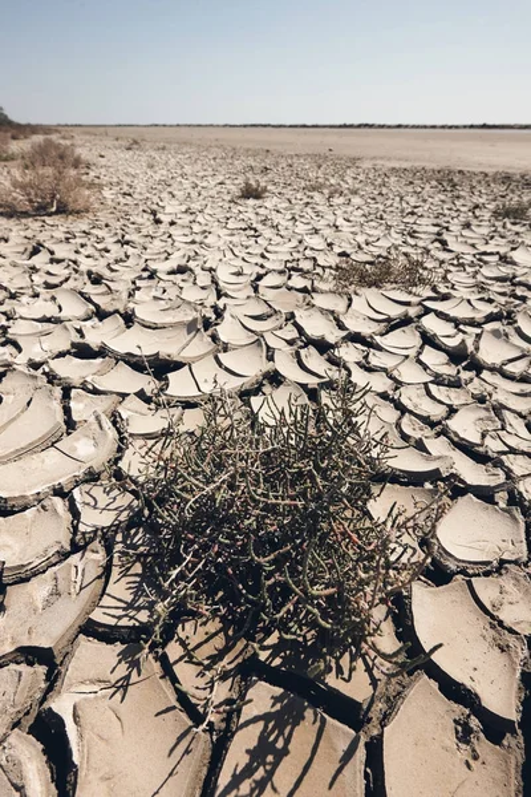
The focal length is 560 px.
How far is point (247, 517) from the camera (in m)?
0.76
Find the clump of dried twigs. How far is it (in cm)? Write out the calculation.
Pixel: (278, 526)
Endpoints: (129, 481), (421, 569)
Size in the image = √((421 - 129)² + (569 - 481)²) = 305 px
Physical size ≈ 41.5 cm
Distance from the camera = focal length · physical size / size in the image = 560 · 41.5 / 305 = 76.2 cm
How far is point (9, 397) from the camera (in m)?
1.13
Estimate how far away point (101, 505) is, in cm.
91.7
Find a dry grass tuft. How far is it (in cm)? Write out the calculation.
Pixel: (386, 272)
Endpoints: (336, 275), (433, 270)
Size in the image = √((433 - 336)² + (275 - 270)²) = 97 px
Physical size ≈ 30.4 cm
Distance from the camera = focal length · physical size / size in the image = 560 · 30.4 / 97 = 175.5 cm
